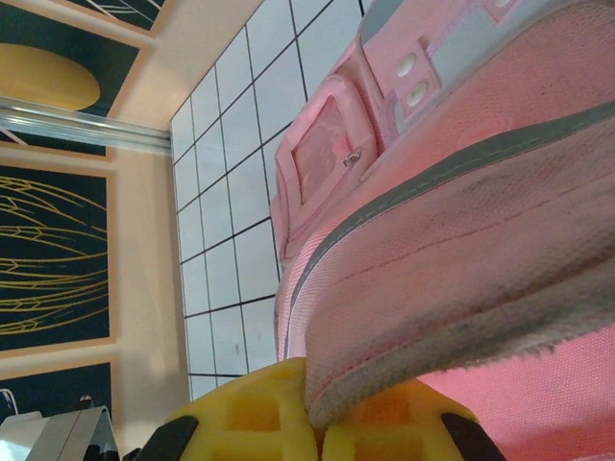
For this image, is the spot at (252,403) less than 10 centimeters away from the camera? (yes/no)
Yes.
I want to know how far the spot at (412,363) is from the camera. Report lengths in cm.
It's roughly 6.1 centimeters from the lens.
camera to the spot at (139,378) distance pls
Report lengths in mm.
Depth: 689 millimeters.
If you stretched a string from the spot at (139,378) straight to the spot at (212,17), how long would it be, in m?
0.618 meters or so.
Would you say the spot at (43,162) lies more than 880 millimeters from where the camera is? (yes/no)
No.
